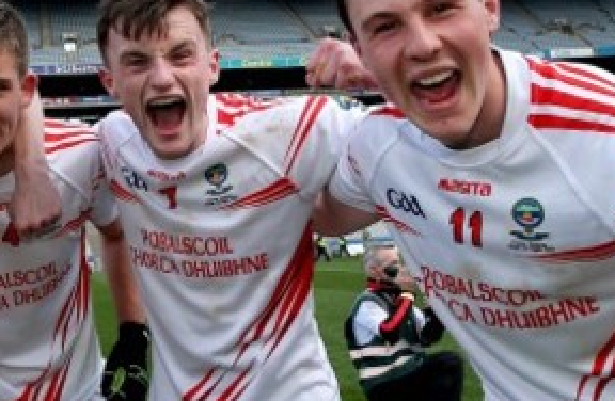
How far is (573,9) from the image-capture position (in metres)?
50.6

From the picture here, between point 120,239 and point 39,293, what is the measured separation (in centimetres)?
43

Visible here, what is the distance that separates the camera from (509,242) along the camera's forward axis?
225 centimetres

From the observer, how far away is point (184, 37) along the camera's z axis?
9.15ft

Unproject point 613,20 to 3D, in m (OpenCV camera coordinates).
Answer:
(15.66, -9.25, 50.16)

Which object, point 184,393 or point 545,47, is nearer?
point 184,393

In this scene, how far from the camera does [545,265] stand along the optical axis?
2.22 m

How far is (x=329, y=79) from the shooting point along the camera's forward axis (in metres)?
2.95

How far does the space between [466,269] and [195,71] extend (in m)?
1.03

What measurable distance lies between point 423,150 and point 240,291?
2.59 ft

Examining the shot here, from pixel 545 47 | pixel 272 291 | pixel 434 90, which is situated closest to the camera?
pixel 434 90

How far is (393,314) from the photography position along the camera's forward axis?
21.5ft

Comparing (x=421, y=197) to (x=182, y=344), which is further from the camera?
(x=182, y=344)

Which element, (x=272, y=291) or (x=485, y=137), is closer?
(x=485, y=137)

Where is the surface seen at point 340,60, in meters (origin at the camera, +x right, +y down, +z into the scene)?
(0.10, -0.43, 2.93)

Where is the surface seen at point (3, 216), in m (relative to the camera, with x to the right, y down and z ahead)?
(-1.02, 0.05, 3.00)

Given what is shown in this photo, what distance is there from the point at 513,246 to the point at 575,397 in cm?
43

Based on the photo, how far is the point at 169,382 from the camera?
2937 millimetres

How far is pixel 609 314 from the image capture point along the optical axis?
2.25 m

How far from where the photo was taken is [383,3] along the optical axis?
2.19 metres

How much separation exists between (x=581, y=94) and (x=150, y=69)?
48.7 inches

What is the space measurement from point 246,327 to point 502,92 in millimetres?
1078

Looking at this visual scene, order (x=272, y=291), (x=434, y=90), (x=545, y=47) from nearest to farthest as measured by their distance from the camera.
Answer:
(x=434, y=90) < (x=272, y=291) < (x=545, y=47)
